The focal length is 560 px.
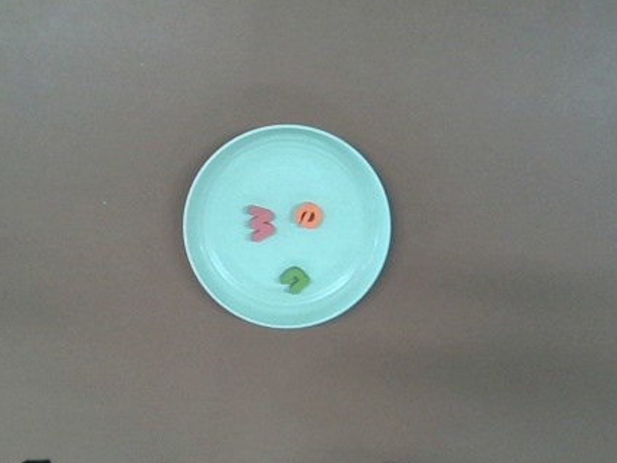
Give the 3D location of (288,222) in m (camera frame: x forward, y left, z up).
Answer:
(0.557, 0.021, 0.008)

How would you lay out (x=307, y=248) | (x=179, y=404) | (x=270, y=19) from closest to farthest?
1. (x=270, y=19)
2. (x=307, y=248)
3. (x=179, y=404)

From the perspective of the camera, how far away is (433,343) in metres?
0.590

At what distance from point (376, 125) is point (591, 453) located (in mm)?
424

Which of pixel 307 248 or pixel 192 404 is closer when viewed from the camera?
pixel 307 248

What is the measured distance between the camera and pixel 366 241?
1.828 feet

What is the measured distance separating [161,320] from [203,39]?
0.283m

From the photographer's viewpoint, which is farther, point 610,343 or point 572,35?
point 610,343

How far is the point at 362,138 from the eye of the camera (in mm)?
548

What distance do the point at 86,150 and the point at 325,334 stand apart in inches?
12.07

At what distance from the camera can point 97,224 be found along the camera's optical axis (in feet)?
1.842

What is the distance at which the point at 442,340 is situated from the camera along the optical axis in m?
0.589

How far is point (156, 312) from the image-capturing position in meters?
0.581

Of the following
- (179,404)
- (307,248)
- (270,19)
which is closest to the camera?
(270,19)

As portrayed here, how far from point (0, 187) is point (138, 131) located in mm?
158

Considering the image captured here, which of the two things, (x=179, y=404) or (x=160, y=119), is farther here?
(x=179, y=404)

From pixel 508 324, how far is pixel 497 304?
26mm

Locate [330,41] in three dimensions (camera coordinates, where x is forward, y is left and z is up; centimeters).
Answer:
(53.0, -1.9, 17.3)

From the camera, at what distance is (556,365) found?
23.45 inches

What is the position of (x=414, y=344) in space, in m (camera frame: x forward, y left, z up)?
(0.590, -0.110, -0.119)

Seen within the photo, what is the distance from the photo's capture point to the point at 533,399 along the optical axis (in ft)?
1.980

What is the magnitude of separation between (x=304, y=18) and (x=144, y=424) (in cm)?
45.6

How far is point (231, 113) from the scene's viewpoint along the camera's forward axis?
21.34 inches
